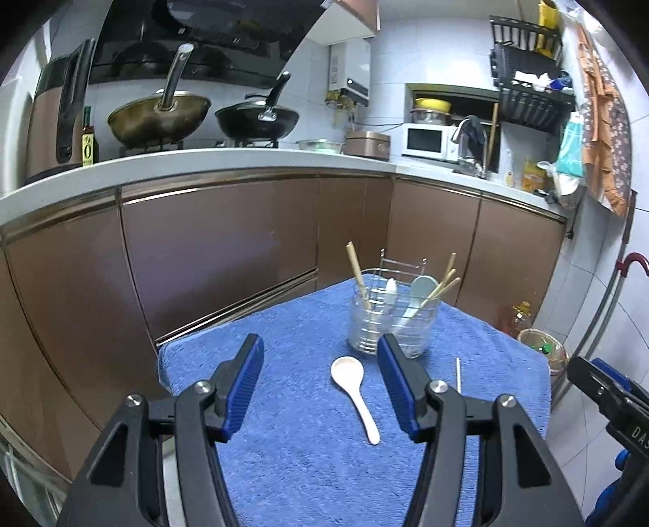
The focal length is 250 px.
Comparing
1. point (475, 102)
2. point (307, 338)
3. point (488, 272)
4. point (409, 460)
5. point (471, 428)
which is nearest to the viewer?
point (471, 428)

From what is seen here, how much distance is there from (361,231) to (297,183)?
45.1cm

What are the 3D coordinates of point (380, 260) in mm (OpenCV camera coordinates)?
(323, -70, 1320)

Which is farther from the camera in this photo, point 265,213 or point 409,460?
point 265,213

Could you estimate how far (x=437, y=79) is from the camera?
3.990 ft

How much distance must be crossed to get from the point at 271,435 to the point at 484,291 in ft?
3.813

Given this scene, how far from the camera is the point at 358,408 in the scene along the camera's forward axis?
1.005 ft

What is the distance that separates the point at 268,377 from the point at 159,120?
645 millimetres

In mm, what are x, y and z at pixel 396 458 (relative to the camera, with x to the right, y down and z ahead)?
(95, 233, 238)

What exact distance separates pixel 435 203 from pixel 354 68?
110.1 centimetres

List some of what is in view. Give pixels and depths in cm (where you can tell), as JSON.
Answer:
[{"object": "clear utensil holder", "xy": [392, 322]}, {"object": "white spoon", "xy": [390, 293], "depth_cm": 36.1}, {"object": "blue towel", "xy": [292, 466], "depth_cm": 22.7}, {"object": "pale blue spoon", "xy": [420, 292], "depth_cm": 39.6}]

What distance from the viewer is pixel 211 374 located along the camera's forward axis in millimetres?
345

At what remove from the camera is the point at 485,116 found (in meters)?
1.225

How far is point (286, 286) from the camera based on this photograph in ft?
2.476

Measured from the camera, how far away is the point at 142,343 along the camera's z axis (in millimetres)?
419

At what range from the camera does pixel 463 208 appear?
0.992 meters

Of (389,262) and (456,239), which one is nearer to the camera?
(456,239)

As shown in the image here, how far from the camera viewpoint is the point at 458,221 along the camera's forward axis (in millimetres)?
1028
